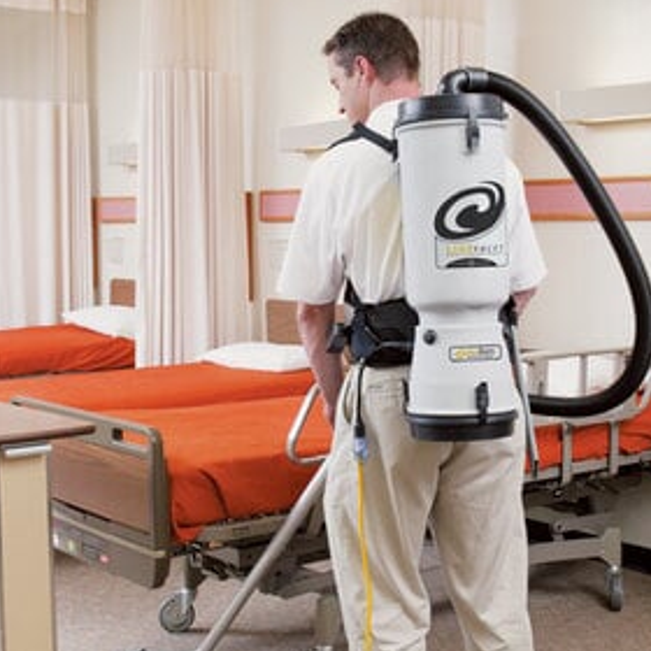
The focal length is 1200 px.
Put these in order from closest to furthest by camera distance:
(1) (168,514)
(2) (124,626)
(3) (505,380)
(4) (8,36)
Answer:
1. (3) (505,380)
2. (1) (168,514)
3. (2) (124,626)
4. (4) (8,36)

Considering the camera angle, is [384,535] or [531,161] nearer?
[384,535]

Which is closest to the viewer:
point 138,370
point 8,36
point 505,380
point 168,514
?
point 505,380

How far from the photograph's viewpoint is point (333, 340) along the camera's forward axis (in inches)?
97.4

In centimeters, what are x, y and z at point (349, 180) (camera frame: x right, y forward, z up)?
(5, 234, 28)

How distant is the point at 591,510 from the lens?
172 inches

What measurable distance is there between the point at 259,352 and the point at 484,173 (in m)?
3.15

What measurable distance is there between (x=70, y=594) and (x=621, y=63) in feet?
8.87

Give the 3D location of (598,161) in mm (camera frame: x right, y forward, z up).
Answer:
(1010, 4481, 607)

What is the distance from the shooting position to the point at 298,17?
18.9 ft

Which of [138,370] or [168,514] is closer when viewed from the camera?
[168,514]

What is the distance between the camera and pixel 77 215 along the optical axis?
727 cm

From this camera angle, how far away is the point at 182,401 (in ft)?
15.3

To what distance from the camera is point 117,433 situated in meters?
3.24

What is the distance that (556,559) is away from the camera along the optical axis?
12.7ft

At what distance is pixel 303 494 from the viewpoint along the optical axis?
9.73ft

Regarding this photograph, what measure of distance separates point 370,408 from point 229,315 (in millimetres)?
3366

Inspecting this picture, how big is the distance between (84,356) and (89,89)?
6.39 ft

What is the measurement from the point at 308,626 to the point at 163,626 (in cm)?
45

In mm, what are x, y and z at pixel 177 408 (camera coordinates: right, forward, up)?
(-560, 4555, -313)

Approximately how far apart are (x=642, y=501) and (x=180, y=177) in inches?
99.2

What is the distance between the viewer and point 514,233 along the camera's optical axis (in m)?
2.41

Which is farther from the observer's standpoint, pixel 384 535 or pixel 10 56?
pixel 10 56
